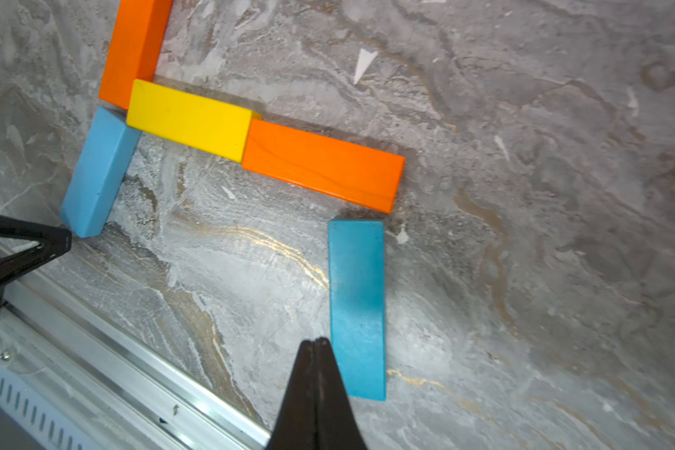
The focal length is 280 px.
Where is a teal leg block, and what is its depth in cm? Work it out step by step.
Pixel: (358, 308)
Opposite edges: (355, 221), (358, 397)
Apparent span = sqrt((358 - 355)**2 + (397 - 221)**2) = 176 px
Actual span ~ 8.9 cm
Depth = focal length * actual span / apparent span = 280 * 8.9 / 176 = 14.2 cm
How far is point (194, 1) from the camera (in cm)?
18.9
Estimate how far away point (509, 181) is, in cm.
14.2
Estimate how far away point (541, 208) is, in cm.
13.9
